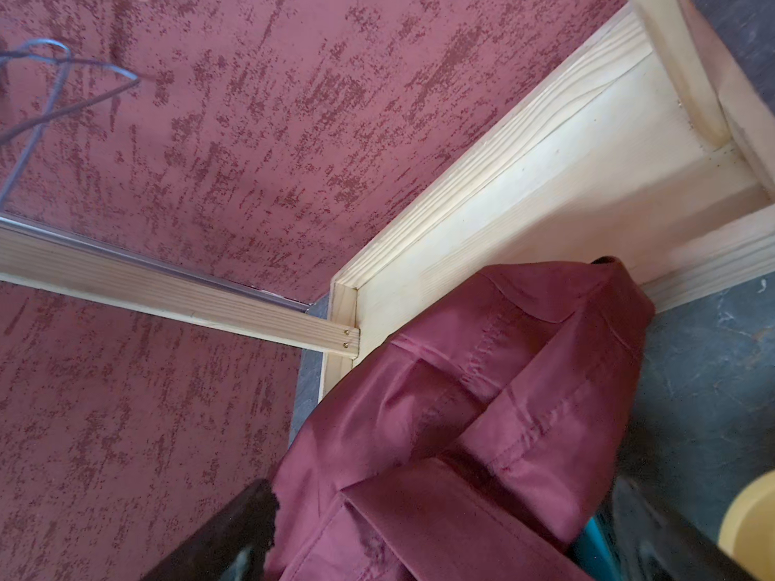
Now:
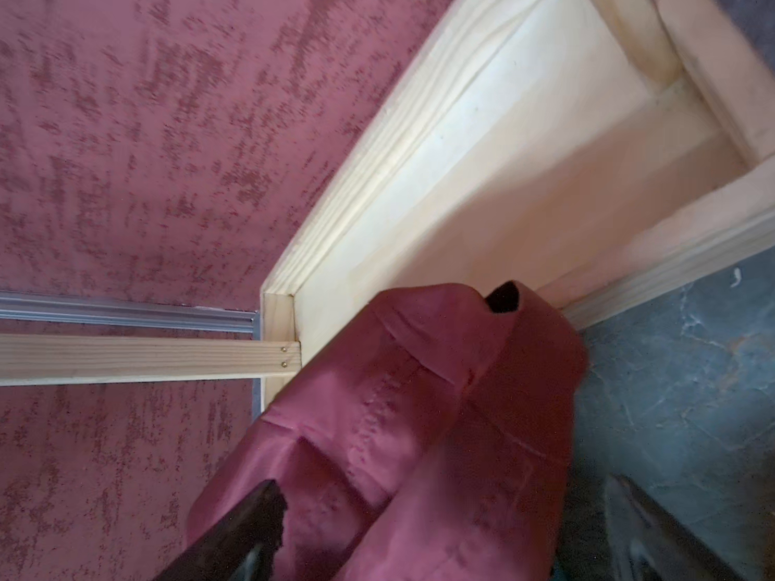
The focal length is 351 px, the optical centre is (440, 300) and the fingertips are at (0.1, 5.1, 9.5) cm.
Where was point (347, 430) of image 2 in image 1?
[466, 349]
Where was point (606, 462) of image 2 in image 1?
[648, 424]
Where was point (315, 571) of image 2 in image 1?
[436, 441]
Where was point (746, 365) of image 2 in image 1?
[766, 348]
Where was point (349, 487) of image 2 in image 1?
[464, 389]
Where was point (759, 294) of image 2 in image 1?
out of view
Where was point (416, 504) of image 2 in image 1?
[551, 366]
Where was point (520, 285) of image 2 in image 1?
[612, 256]
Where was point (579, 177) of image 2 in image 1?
[642, 207]
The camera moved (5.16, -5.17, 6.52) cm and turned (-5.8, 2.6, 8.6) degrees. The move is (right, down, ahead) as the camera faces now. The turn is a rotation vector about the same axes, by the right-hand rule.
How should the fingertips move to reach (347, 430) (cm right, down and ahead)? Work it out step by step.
Same point in image 1: (466, 349)
Lens distortion: small
Without the rotation = (466, 349) rotated by (5.8, -2.6, -8.6) degrees = (454, 310)
Shift in y = 310 - 430 = -120 px
Pixels from centre = 310 - 300 = 10 px
Depth = (focal length · move down - pixels from centre · move ahead) / shift = (351 · (-5.17) - 10 · 6.52) / (-120) = (-1814.67 - 65.2) / (-120) = -1879.87 / (-120) = 15.7 cm
Right of the camera ≈ -4.1 cm
Down from the camera ≈ 5.4 cm
From the fingertips = (right, down, depth) - fingertips = (-4.1, 5.4, 15.7) - (0.1, 5.1, 9.5) = (-4.2, 0.3, 6.2) cm
Would the fingertips close on that exact spot? no
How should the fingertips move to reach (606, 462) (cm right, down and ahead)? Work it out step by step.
Same point in image 1: (648, 424)
Lens distortion: small
Without the rotation = (648, 424) rotated by (5.8, -2.6, -8.6) degrees = (635, 353)
Shift in y = 353 - 462 = -109 px
Pixels from centre = 353 - 300 = 53 px
Depth = (focal length · move down - pixels from centre · move ahead) / shift = (351 · (-5.17) - 53 · 6.52) / (-109) = (-1814.67 - 345.56) / (-109) = -2160.23 / (-109) = 19.8 cm
Right of the camera ≈ 9.4 cm
Down from the camera ≈ 8.5 cm
From the fingertips = (right, down, depth) - fingertips = (9.4, 8.5, 19.8) - (0.1, 5.1, 9.5) = (9.3, 3.4, 10.3) cm
Would the fingertips close on that exact spot? no
